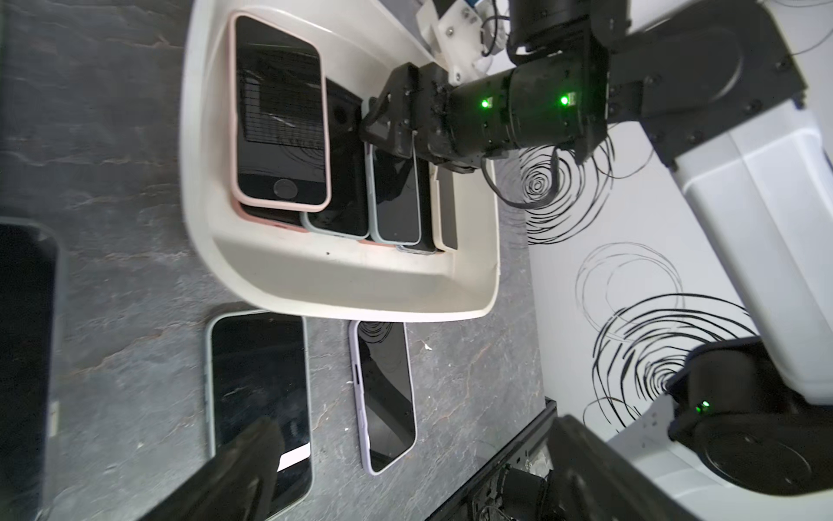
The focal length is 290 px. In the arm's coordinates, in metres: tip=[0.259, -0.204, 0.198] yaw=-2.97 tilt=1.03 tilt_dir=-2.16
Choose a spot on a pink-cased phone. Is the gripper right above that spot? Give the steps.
Pink-cased phone: at (280, 113)
Spot straight below the gripper: (226, 372)
Offset right in the image: about 0.010 m
Offset up in the image: about 0.194 m
Image right, in the arm's axes = (cos(yaw), sin(yaw)) = (cos(-2.97), sin(-2.97)) = (-0.985, -0.171)
Image up, in the arm's axes = (-sin(yaw), cos(yaw)) = (0.171, -0.985)
Move = offset right * image right + offset up * image up = 0.010 * (-0.985, -0.171) + 0.194 * (0.171, -0.985) = (0.023, -0.193) m
Goal = tip + move = (0.259, -0.204) + (0.023, -0.193) = (0.282, -0.397) m
Length of the move = sqrt(0.023^2 + (-0.193)^2) = 0.194 m
Lined up (within 0.02 m)? 0.194 >= 0.02, so no
